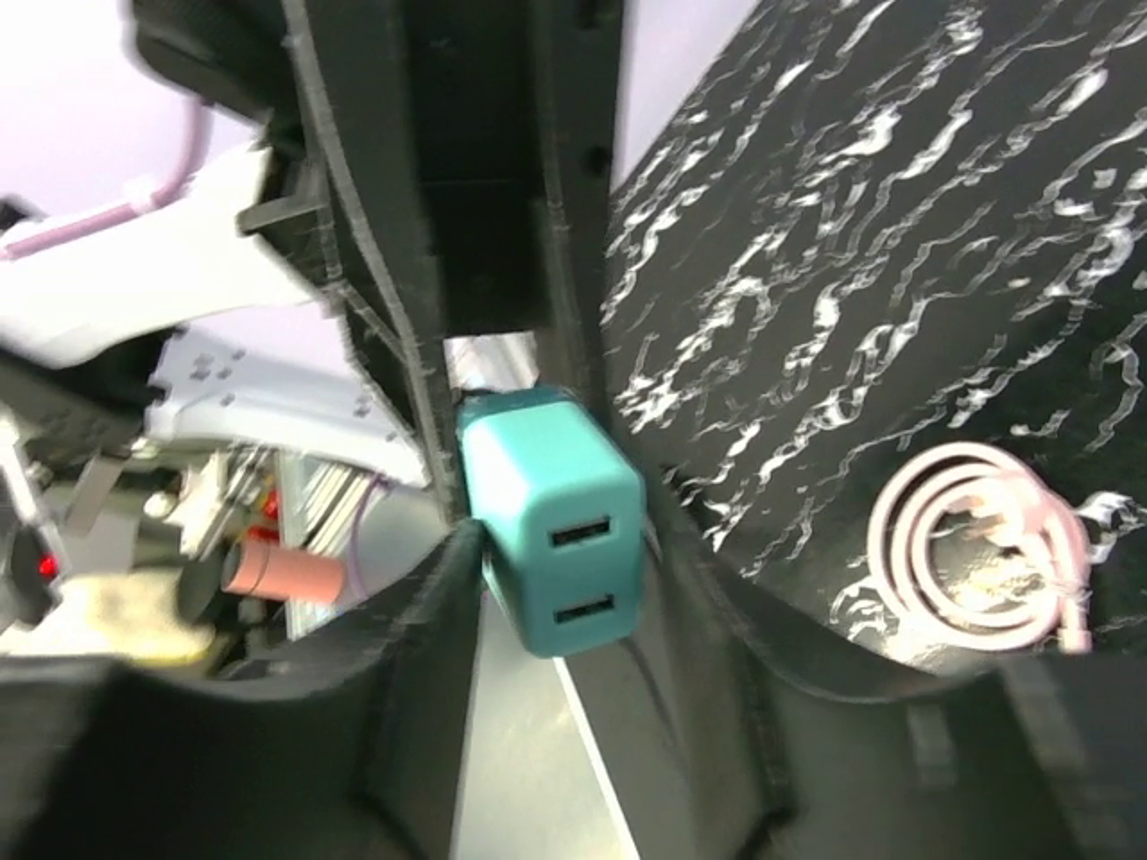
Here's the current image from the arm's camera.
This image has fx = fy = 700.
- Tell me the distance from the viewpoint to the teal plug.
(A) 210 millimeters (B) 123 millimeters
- (B) 123 millimeters
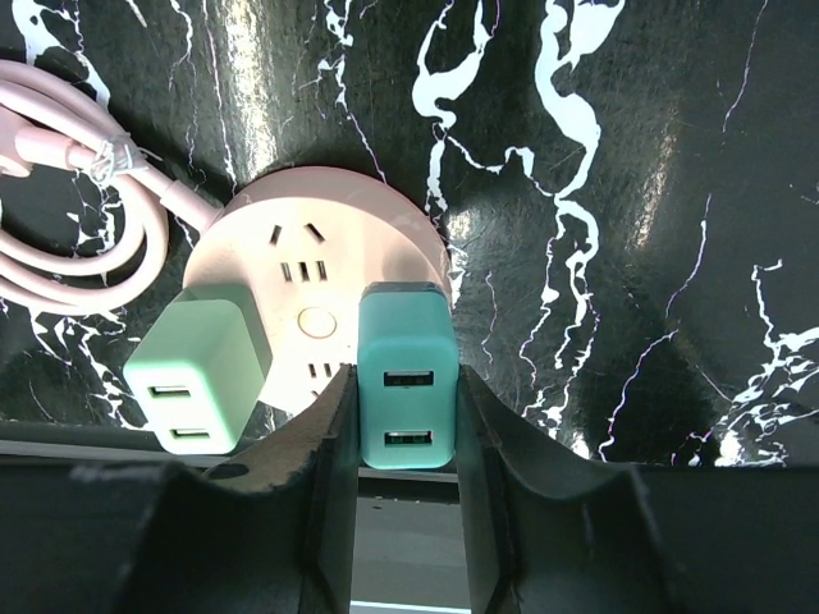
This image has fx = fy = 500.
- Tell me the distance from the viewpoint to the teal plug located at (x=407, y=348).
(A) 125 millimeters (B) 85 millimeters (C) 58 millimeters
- (A) 125 millimeters
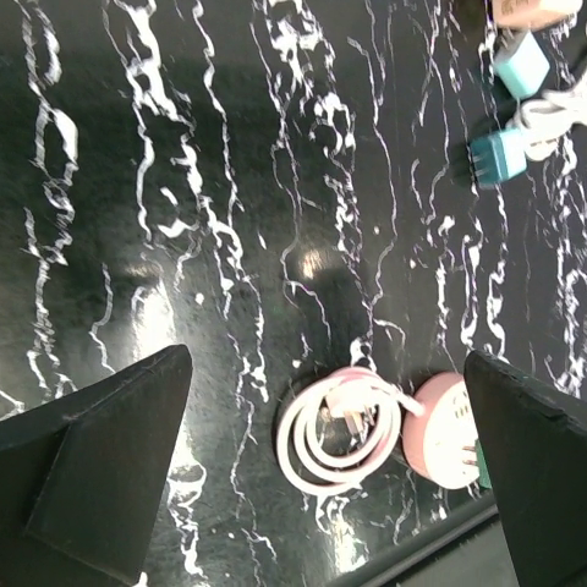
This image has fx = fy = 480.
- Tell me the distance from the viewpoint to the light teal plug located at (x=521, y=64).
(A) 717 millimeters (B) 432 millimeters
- (B) 432 millimeters
